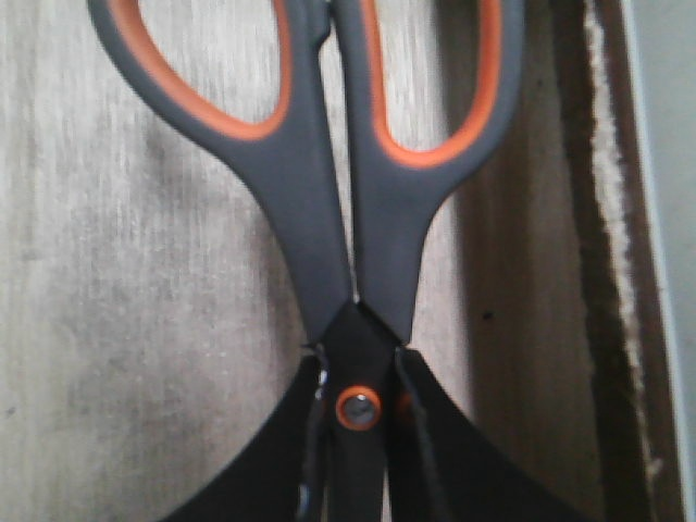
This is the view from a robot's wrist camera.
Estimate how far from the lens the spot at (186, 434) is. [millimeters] 152 mm
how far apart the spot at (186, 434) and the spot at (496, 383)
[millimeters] 105 mm
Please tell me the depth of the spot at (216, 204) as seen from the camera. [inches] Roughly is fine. 6 in
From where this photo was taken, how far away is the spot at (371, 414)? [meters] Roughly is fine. 0.10 m
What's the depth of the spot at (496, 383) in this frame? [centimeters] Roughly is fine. 19 cm
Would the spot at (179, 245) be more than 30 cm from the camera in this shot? no
